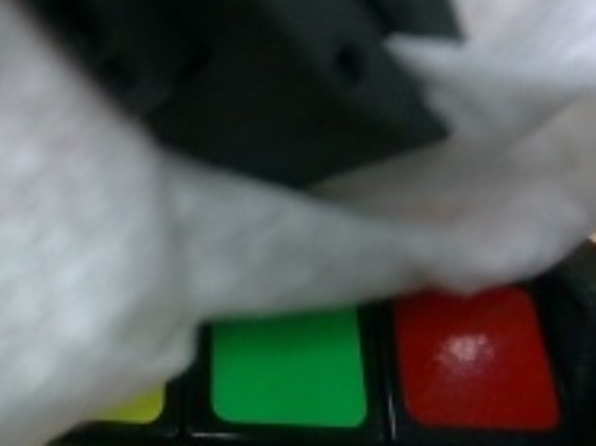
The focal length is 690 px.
Query: is the spot at pixel (457, 361) nearer to camera compared to the spot at pixel (288, 278)
(Y/N)
Result: N.
Query: Quick check: how far is the spot at pixel (444, 441) from the spot at pixel (457, 361)? Measure in centimeters.
Result: 1
Query: How far into the scene is the puzzle cube at (301, 374), counting from the camera? Measure in centimeters.
Result: 8
Query: Judging from the image, how far is the spot at pixel (441, 415) from the spot at pixel (371, 377)? Measure in centimeters.
Result: 1
Query: What depth would a depth sensor at the camera report for the spot at pixel (326, 428)? Measure in centimeters.
Result: 8
